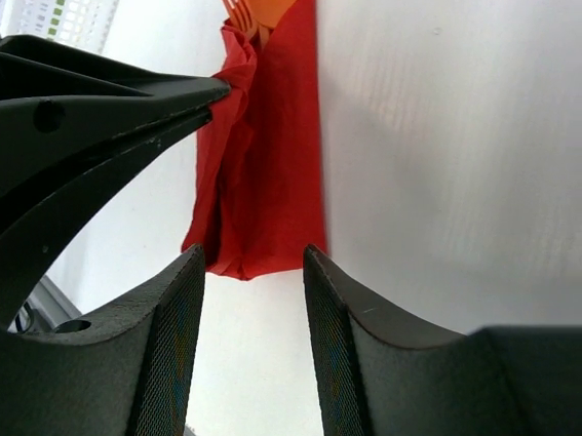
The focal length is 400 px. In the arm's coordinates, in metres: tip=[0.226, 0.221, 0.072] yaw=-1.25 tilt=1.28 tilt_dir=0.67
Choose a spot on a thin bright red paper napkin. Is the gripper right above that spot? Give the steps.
Thin bright red paper napkin: at (259, 206)
Going straight down, the gripper lands at: (255, 252)
Gap right in the picture ≈ -0.051 m
Gap up in the picture ≈ 0.034 m
Picture right, in the arm's axes = (cos(yaw), sin(yaw)) = (cos(-1.25), sin(-1.25)) = (0.315, -0.949)
Picture up, in the arm's axes = (-sin(yaw), cos(yaw)) = (0.949, 0.315)
Move = gap right × picture right + gap up × picture up = -0.051 × (0.315, -0.949) + 0.034 × (0.949, 0.315) = (0.016, 0.059) m
Target = tip + move = (0.226, 0.221) + (0.016, 0.059) = (0.242, 0.280) m
Length of the move = √(0.016² + 0.059²) = 0.061 m
Lined up (within 0.02 m)? 0.061 ≥ 0.02, so no
